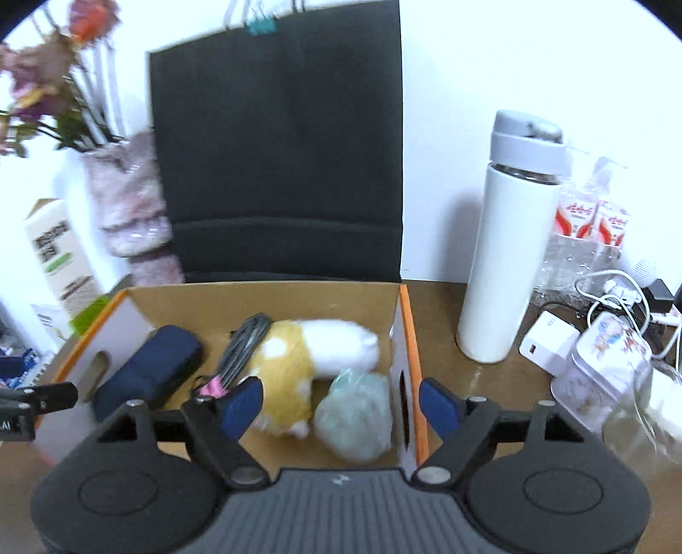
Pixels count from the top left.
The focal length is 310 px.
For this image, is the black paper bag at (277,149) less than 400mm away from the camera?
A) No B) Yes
B
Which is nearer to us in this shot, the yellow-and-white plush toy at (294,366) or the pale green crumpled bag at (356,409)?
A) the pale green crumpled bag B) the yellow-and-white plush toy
A
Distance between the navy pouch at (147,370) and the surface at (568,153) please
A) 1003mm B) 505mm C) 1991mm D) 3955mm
B
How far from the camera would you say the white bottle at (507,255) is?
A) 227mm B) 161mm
A
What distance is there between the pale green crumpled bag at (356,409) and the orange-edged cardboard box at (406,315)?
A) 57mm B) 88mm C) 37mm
B
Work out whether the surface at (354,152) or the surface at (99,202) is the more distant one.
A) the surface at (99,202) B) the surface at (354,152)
A
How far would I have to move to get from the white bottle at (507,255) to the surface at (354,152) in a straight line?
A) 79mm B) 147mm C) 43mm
B
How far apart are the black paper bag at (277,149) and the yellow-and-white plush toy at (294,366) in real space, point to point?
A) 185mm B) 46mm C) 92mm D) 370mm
A
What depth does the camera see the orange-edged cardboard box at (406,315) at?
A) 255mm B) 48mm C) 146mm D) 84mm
A
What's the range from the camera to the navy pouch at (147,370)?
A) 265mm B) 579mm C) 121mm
A
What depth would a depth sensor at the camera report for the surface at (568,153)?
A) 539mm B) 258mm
B
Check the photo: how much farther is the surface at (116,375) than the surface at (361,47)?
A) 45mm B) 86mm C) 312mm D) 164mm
B
